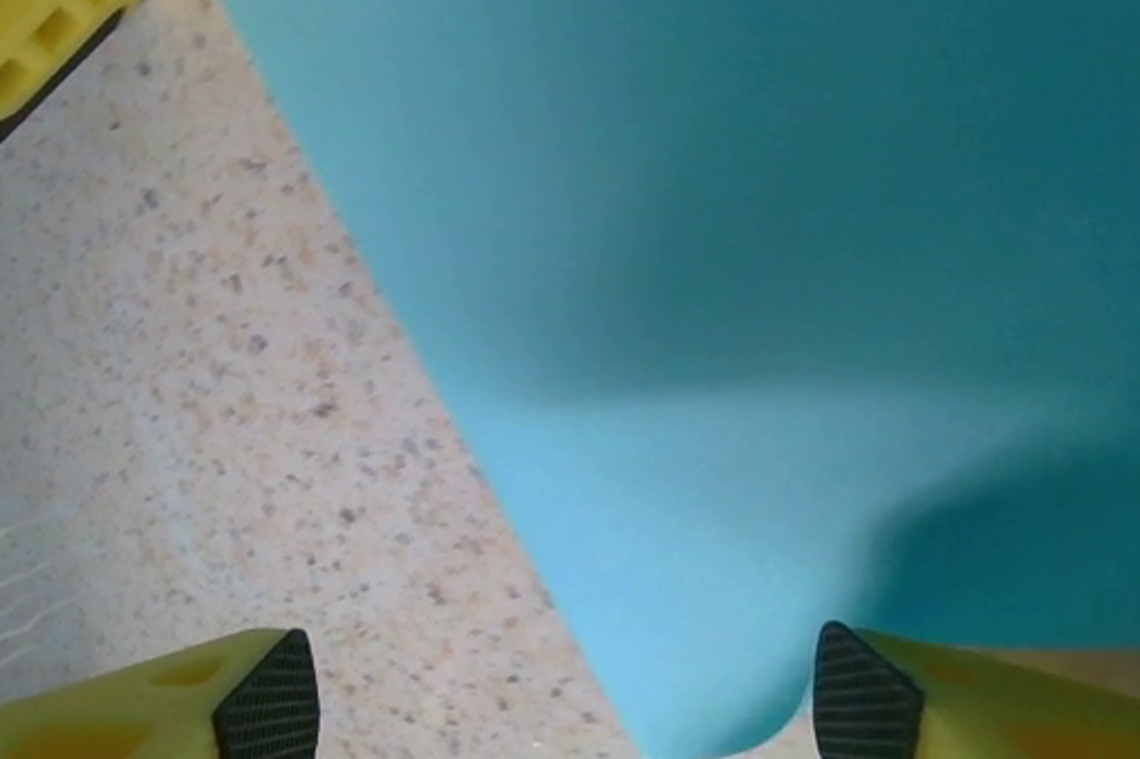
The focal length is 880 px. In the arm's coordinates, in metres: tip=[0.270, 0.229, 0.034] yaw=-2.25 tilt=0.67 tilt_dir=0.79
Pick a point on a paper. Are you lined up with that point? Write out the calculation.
Paper: at (798, 137)
Where the gripper would land, going straight down: (699, 550)
Offset right in the picture ≈ 0.009 m
Offset up in the picture ≈ 0.053 m
Picture right, in the arm's axes = (cos(yaw), sin(yaw)) = (cos(-2.25), sin(-2.25)) = (-0.628, -0.778)
Picture up, in the arm's axes = (-sin(yaw), cos(yaw)) = (0.778, -0.628)
Move = offset right · picture right + offset up · picture up = 0.009 · (-0.628, -0.778) + 0.053 · (0.778, -0.628) = (0.036, -0.040) m
Goal = tip + move = (0.270, 0.229) + (0.036, -0.040) = (0.306, 0.189) m
Distance to move = √(0.036² + (-0.040)²) = 0.054 m
Lined up (within 0.02 m)? 0.054 ≥ 0.02, so no
